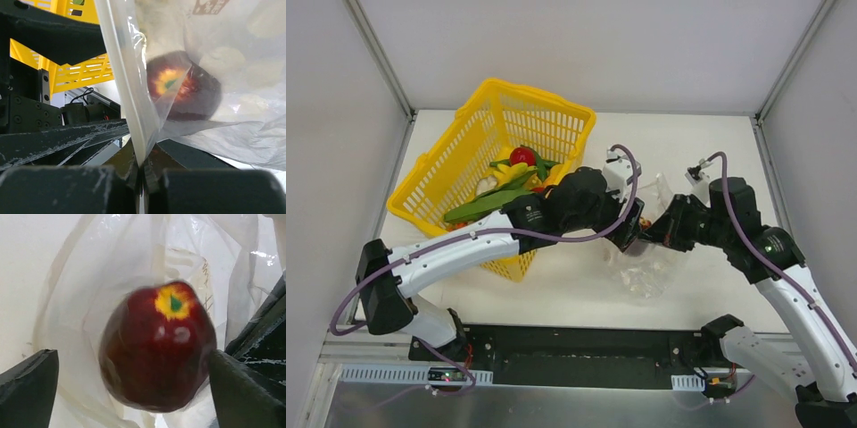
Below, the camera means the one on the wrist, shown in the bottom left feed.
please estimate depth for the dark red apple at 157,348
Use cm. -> 15.0 centimetres.
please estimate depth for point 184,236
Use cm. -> 41.6 centimetres.
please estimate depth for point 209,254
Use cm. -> 42.0 centimetres.
